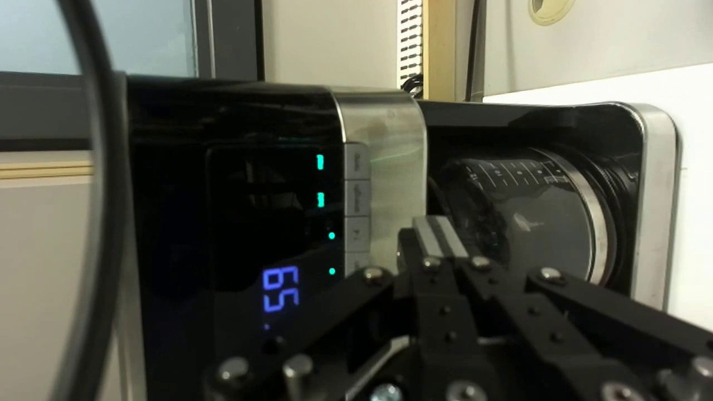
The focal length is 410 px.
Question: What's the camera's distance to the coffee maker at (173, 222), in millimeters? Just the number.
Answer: 152

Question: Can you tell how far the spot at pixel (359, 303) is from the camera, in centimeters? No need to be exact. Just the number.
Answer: 11

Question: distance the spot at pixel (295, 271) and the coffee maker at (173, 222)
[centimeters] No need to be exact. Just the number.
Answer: 5

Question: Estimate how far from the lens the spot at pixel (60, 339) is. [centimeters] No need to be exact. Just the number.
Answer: 38

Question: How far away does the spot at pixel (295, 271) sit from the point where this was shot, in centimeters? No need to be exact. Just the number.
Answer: 17

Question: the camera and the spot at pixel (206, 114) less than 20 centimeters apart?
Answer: yes

